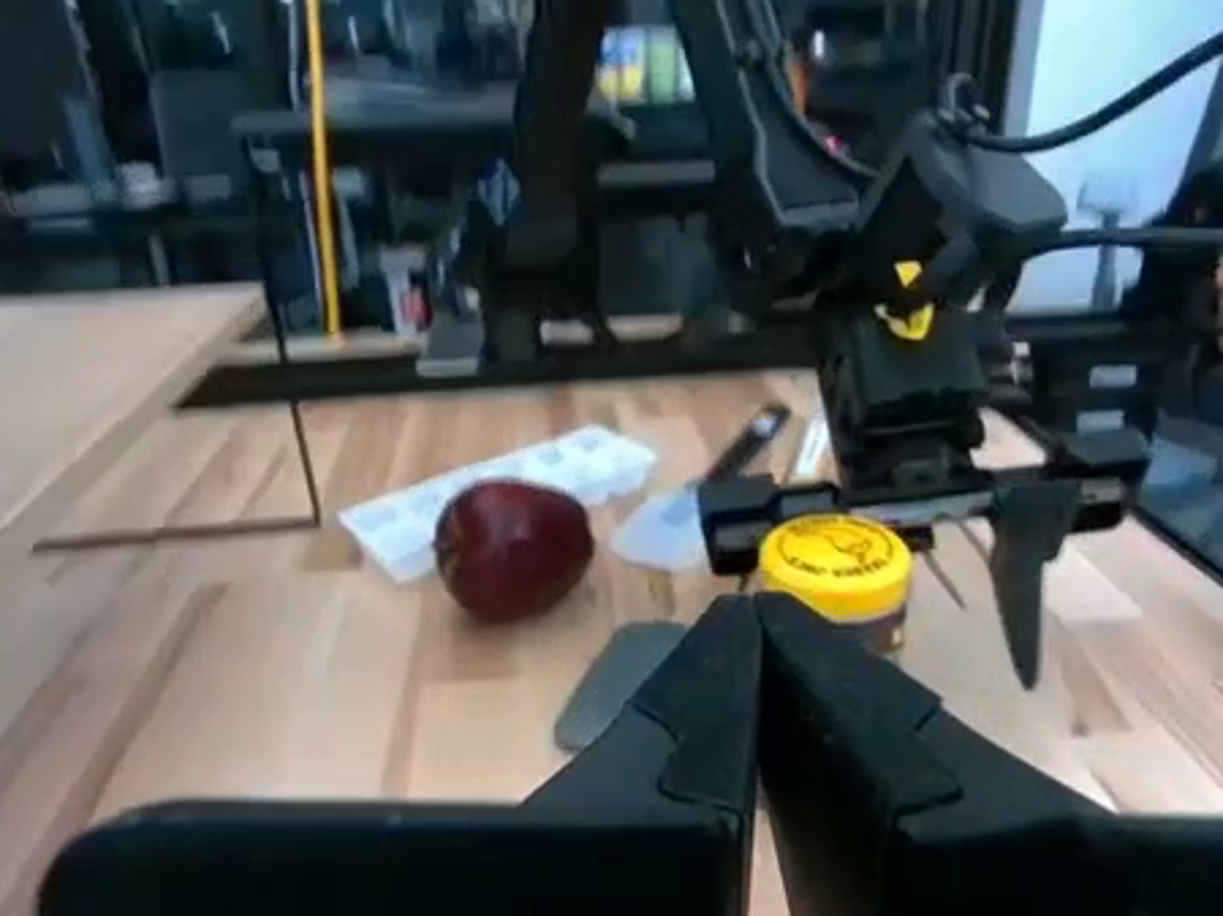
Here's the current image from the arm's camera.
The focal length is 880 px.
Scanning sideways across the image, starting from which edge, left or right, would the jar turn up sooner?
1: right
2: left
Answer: 1
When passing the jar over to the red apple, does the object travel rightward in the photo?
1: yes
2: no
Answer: 2
